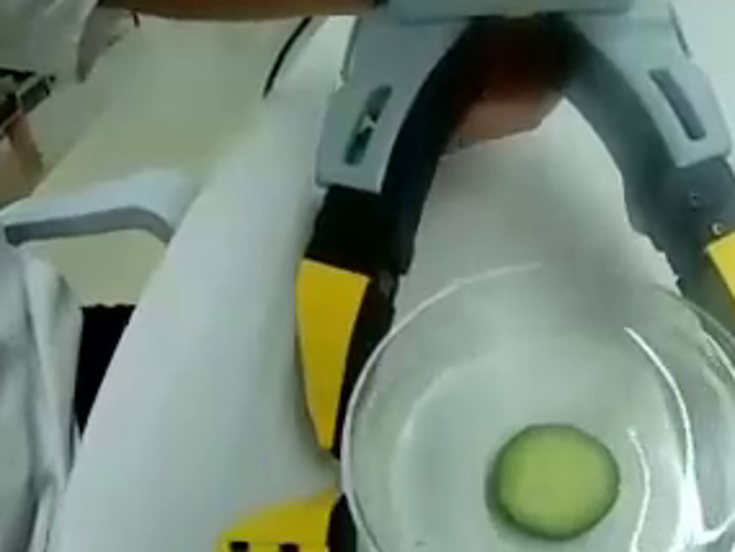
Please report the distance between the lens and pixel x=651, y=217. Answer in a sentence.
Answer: The range from the camera to pixel x=651, y=217 is 0.140 m.
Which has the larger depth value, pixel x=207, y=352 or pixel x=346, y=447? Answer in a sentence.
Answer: From the camera's viewpoint, the farther of pixel x=207, y=352 and pixel x=346, y=447 is pixel x=207, y=352.
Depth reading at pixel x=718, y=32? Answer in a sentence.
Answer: The z-distance from the camera to pixel x=718, y=32 is 0.346 m.
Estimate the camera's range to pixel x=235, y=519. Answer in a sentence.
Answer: The range from the camera to pixel x=235, y=519 is 0.143 m.
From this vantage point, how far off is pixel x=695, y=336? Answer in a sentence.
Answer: Pixel x=695, y=336 is at a depth of 0.128 m.
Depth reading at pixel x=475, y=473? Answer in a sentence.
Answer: From the lens, pixel x=475, y=473 is about 0.136 m away.
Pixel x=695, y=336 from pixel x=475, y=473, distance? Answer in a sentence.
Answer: The vector from pixel x=695, y=336 to pixel x=475, y=473 has a length of 0.071 m.
